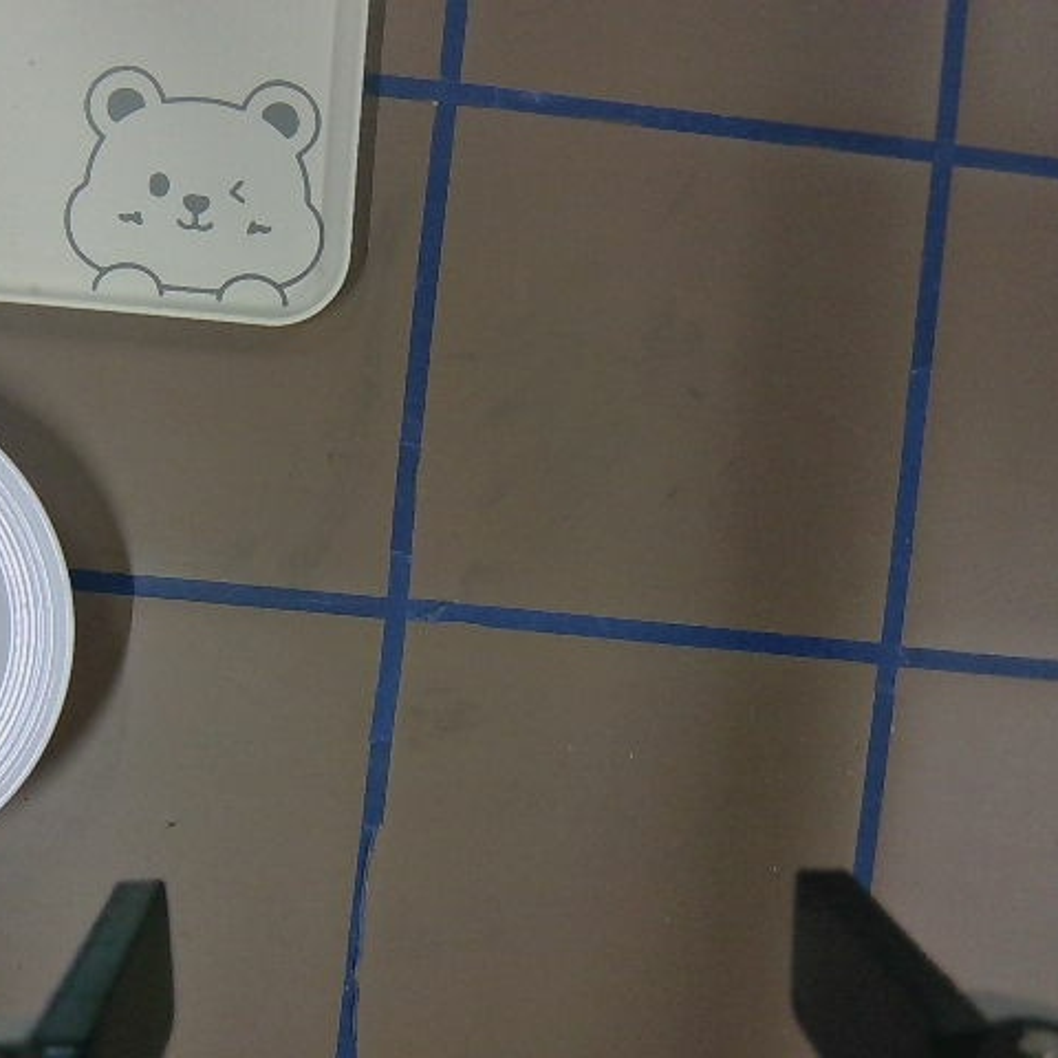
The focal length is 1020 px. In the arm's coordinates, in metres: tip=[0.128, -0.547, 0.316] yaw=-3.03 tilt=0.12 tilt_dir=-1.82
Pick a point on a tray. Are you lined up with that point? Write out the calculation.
Tray: pixel (126, 155)
Where the gripper would land: (398, 668)
Offset right in the picture: about -0.122 m
Offset up in the picture: about 0.237 m
Picture right, in the arm's axes = (cos(yaw), sin(yaw)) = (cos(-3.03), sin(-3.03)) = (-0.994, -0.111)
Picture up, in the arm's axes = (-sin(yaw), cos(yaw)) = (0.111, -0.994)
Move = offset right * picture right + offset up * picture up = -0.122 * (-0.994, -0.111) + 0.237 * (0.111, -0.994) = (0.148, -0.222) m
Goal = tip + move = (0.128, -0.547) + (0.148, -0.222) = (0.276, -0.769) m
Distance to move = sqrt(0.148^2 + (-0.222)^2) = 0.267 m
Lined up (within 0.02 m)? 0.267 >= 0.02, so no
